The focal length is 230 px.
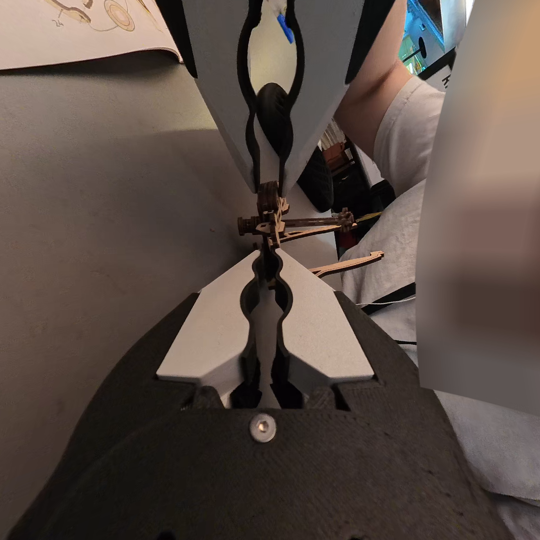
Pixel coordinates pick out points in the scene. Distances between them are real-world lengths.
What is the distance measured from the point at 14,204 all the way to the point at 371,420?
0.443 feet

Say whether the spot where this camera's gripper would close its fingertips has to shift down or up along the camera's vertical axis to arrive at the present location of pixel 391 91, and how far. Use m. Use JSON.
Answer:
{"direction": "up", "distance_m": 0.223}

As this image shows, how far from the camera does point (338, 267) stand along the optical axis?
14.3 centimetres

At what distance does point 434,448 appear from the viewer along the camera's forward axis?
50 mm

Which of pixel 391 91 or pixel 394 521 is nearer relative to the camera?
pixel 394 521

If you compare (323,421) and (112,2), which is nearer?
(323,421)

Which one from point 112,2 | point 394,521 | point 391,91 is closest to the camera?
point 394,521

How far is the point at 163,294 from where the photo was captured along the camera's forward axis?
117 millimetres

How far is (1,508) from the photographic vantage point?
0.206 ft

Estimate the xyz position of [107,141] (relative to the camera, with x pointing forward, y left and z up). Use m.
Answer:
(0.116, 0.084, 0.066)

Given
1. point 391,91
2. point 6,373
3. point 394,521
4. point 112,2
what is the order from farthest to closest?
point 391,91, point 112,2, point 6,373, point 394,521

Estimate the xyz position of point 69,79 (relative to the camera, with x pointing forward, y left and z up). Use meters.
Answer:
(0.110, 0.098, 0.093)

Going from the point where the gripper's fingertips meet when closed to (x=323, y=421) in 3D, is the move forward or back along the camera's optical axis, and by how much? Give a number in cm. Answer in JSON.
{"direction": "back", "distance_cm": 10.2}

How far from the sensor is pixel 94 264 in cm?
9.7

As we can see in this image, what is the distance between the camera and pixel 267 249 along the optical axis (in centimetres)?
14.5

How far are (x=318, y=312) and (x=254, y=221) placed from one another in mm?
89

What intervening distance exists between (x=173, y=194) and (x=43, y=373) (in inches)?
4.17

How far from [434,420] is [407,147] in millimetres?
364

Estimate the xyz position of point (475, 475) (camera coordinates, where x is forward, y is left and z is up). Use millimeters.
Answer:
(217, -197, -197)

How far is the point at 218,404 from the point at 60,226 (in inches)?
3.70

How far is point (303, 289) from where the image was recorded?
0.320 feet

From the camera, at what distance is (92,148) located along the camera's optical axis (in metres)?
0.109

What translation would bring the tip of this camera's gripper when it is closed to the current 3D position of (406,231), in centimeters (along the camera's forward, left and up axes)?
(17.2, -19.6, 4.1)

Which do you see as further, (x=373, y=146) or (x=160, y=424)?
(x=373, y=146)

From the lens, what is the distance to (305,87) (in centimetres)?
9.6

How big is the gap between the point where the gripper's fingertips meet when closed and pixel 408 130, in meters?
0.296

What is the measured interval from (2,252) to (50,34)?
0.107m
